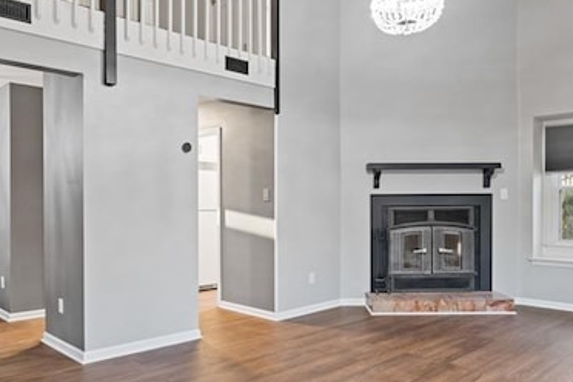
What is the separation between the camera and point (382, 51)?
592 centimetres

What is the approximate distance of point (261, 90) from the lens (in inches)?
201

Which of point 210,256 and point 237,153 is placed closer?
point 237,153

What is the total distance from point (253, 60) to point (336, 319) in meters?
2.64

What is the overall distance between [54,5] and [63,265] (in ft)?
6.28

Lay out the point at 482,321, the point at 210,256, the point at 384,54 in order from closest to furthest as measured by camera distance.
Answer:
1. the point at 482,321
2. the point at 384,54
3. the point at 210,256

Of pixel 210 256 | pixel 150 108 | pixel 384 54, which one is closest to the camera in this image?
pixel 150 108

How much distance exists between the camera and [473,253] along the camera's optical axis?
230 inches

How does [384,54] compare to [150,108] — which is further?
[384,54]

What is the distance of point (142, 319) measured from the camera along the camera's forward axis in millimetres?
4071

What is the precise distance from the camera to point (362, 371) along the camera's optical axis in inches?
138

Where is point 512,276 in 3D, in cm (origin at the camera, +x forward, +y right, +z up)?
(577, 251, -96)

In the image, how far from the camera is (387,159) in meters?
5.87

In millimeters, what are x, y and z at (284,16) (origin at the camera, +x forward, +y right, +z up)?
(5345, -28, 1753)

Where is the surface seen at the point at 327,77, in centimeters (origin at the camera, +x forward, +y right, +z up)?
(576, 44, 123)

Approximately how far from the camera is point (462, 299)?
5381 millimetres

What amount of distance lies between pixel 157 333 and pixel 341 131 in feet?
9.87

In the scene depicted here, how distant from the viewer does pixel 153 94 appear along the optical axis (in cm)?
420

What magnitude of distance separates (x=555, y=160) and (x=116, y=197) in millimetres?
4625

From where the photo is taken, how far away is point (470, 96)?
5857 mm

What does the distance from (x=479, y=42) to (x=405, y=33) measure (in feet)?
7.10

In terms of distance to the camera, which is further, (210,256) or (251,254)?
(210,256)

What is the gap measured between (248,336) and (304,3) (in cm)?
344
